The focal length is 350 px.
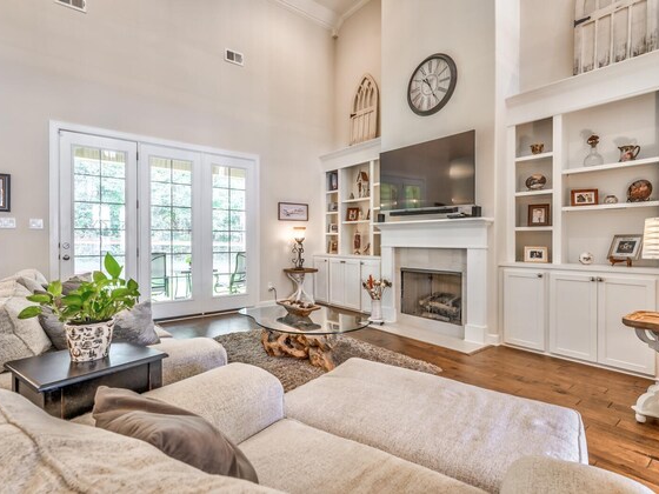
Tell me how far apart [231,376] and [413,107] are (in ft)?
13.0

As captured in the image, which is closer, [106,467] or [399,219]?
[106,467]

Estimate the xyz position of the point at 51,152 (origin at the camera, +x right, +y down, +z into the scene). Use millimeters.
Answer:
(-3017, -1029, 3932)

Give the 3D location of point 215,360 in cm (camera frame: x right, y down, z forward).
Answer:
(-60, 60, 189)

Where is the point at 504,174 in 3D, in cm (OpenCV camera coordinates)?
(183, -76, 359)

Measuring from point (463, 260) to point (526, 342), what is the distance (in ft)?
3.31

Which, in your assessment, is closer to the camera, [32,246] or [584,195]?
[584,195]

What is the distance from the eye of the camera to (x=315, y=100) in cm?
612

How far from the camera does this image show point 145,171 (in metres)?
4.53

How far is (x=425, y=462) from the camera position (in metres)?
1.08

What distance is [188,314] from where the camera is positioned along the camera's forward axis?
4.88m

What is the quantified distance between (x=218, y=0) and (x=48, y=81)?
8.16 feet

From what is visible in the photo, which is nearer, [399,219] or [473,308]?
[473,308]

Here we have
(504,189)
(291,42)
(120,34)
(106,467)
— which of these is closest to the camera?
(106,467)

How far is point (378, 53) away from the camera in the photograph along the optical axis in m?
5.56

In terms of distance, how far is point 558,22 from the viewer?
3488mm

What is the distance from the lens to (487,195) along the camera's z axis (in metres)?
3.56

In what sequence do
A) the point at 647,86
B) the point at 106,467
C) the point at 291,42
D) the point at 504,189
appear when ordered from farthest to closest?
the point at 291,42, the point at 504,189, the point at 647,86, the point at 106,467

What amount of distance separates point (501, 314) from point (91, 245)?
15.3 feet

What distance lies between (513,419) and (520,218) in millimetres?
2950

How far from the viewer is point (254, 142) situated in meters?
5.45

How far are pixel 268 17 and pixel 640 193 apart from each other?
214 inches

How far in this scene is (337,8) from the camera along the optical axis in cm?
598
